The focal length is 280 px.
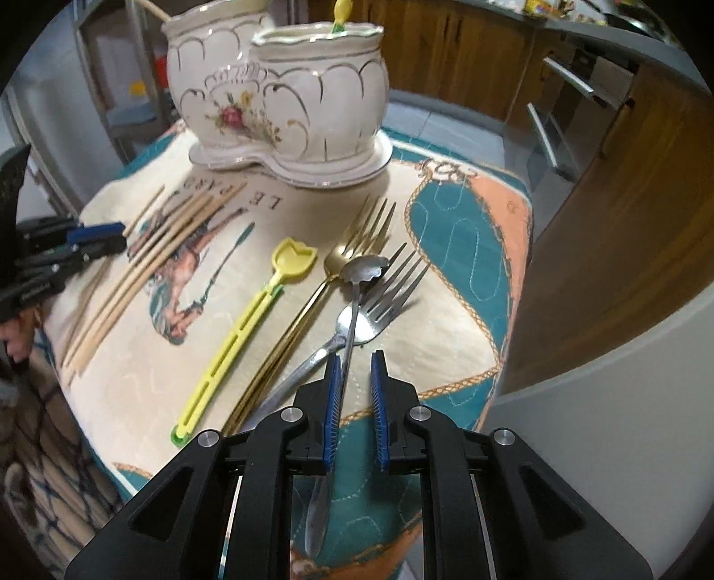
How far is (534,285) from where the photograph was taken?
0.533m

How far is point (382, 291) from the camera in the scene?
0.512 ft

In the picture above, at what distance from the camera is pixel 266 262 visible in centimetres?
16.4

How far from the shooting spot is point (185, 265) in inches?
6.32

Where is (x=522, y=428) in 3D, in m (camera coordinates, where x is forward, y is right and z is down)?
(0.233, 0.179, 0.145)

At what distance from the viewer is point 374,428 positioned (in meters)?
0.120

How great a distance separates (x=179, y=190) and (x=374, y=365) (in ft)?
0.746

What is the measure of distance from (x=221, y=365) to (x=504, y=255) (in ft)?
0.623

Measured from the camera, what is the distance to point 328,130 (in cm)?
13.7

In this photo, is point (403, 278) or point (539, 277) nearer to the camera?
point (403, 278)

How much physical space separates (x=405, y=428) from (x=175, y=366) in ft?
0.427

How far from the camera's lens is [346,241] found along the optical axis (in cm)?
17.3

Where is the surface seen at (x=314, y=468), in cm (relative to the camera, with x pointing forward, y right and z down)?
(6.4, -1.2, 4.8)

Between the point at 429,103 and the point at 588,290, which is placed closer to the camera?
the point at 588,290

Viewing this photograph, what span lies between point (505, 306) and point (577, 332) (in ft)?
0.997

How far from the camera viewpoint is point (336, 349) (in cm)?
13.9

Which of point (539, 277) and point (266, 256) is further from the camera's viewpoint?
point (539, 277)
